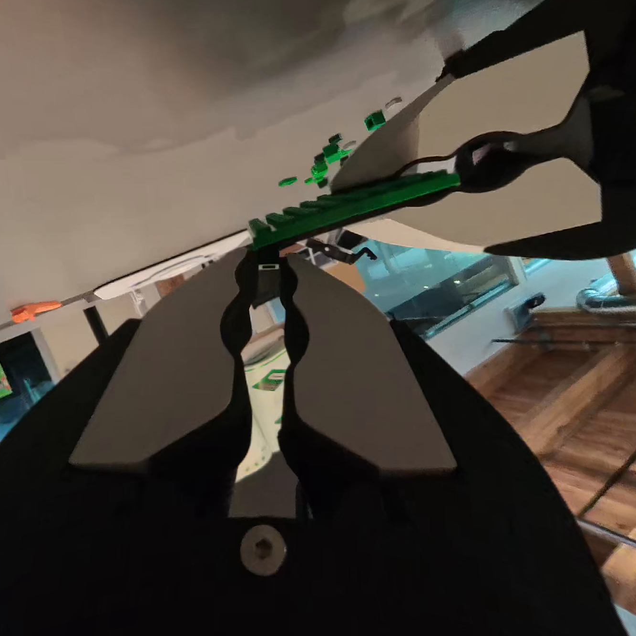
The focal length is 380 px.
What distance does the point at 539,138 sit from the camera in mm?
161

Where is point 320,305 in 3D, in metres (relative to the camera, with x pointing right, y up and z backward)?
(-0.001, 0.004, -0.101)

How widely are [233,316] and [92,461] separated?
45 millimetres

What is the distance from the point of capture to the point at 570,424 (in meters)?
4.28

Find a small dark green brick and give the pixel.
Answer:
[375, 121]

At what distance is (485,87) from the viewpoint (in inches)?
5.27

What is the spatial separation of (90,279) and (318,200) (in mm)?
325

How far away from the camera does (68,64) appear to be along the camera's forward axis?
3.24 inches

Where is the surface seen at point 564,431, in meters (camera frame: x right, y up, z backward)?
(2.321, -1.045, -4.233)

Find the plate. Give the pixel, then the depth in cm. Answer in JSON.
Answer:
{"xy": [305, 218], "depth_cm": 11.6}

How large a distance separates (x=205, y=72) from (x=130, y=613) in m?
0.13

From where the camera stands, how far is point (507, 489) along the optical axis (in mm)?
68

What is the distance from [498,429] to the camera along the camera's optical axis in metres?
0.08

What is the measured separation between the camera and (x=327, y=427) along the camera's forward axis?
72mm

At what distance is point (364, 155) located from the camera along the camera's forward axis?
0.14 m

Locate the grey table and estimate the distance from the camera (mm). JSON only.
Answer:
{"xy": [57, 124], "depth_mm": 102}

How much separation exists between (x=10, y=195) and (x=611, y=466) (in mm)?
4572
